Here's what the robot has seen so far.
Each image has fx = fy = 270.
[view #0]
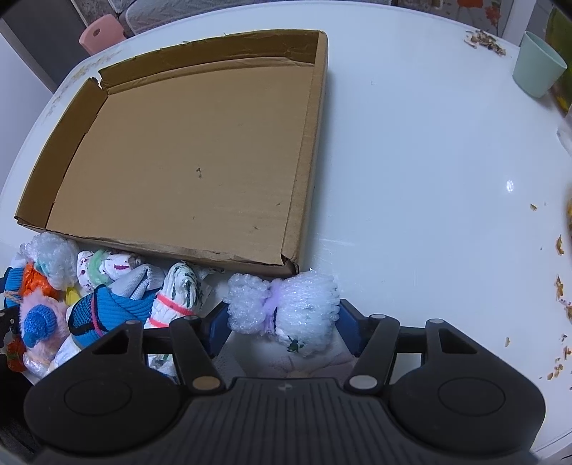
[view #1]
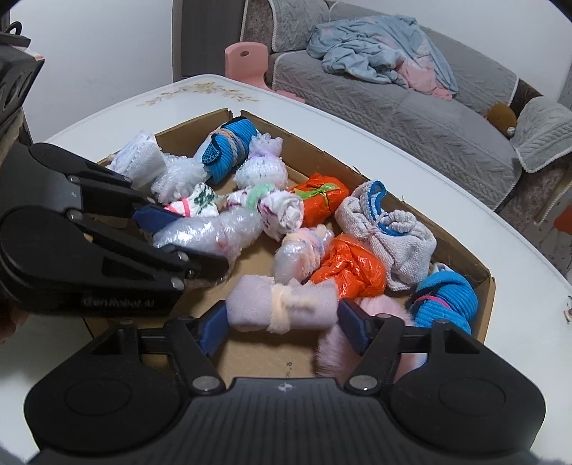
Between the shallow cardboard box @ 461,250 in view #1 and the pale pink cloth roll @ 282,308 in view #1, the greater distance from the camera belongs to the shallow cardboard box.
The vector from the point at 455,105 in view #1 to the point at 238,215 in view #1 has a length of 112.5 centimeters.
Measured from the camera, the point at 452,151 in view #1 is 69.5 centimeters away.
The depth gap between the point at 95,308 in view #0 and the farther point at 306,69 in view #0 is 9.3 centimeters.
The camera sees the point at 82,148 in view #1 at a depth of 24.7 centimeters.
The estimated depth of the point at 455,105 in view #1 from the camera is 80.5 centimeters.
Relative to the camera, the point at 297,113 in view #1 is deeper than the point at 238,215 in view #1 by 17.7 centimeters.
